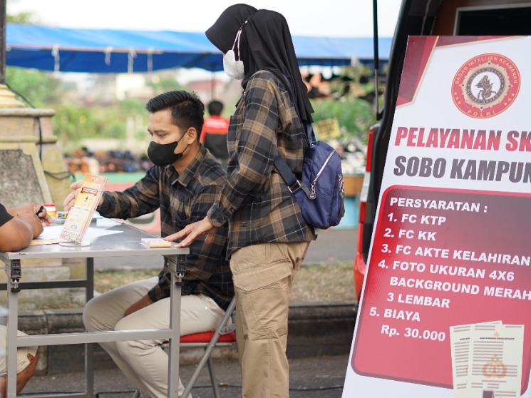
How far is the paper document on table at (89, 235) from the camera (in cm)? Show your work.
Endpoints: (34, 239), (120, 232)
Physical size ≈ 39.9 cm
Size in the image = √((120 − 34)² + (239 − 232)²) = 86 px
Focal length ≈ 930 px
Depth = focal length × physical size / size in the image = 930 × 39.9 / 86 = 431.5 cm
